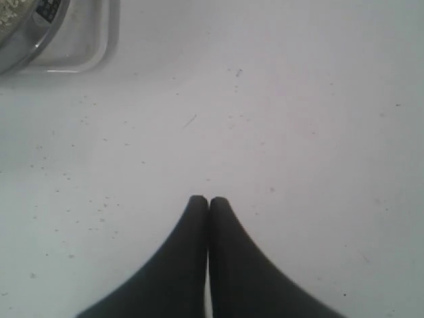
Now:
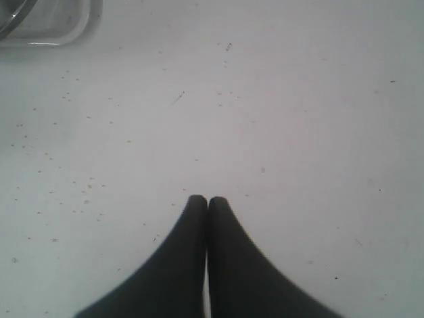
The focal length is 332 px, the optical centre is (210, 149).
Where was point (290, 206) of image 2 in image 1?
[298, 226]
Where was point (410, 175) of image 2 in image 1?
[415, 196]
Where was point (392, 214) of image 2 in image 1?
[398, 234]
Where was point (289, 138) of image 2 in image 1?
[296, 159]
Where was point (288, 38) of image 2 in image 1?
[294, 64]
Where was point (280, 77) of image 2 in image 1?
[287, 101]
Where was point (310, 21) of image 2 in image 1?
[315, 48]
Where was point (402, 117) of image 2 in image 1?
[406, 139]
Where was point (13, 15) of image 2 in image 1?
[36, 46]
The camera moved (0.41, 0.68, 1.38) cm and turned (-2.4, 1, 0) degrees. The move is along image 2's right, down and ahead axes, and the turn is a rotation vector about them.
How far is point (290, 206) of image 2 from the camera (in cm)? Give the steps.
Match in image 1: (298, 226)
Lens distortion: small
With the camera's turn undone = (298, 226) rotated by (2.4, -1, 0) degrees = (291, 211)
Shift in y = 211 − 206 = 5 px, too small to triangulate
Depth ≈ 30.2 cm
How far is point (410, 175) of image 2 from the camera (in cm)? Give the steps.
Match in image 1: (415, 196)
Lens distortion: small
With the camera's turn undone = (415, 196) rotated by (2.4, -1, 0) degrees = (406, 181)
Shift in y = 181 − 175 = 6 px, too small to triangulate
Depth ≈ 29.8 cm
